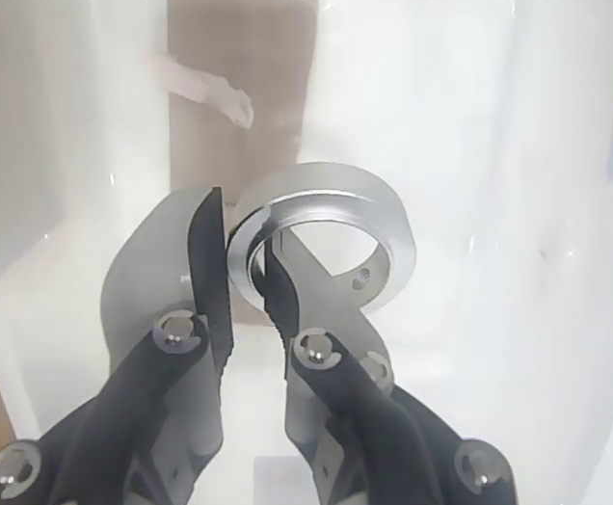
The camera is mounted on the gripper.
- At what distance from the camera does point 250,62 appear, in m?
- Maybe 0.187 m.
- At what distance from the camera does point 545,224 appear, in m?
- Maybe 0.221 m.
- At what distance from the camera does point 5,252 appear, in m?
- Maybe 0.145 m.
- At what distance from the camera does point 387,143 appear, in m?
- Maybe 0.205 m.
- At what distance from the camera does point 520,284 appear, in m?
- Maybe 0.236 m.
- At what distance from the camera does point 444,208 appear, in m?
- Maybe 0.219 m.
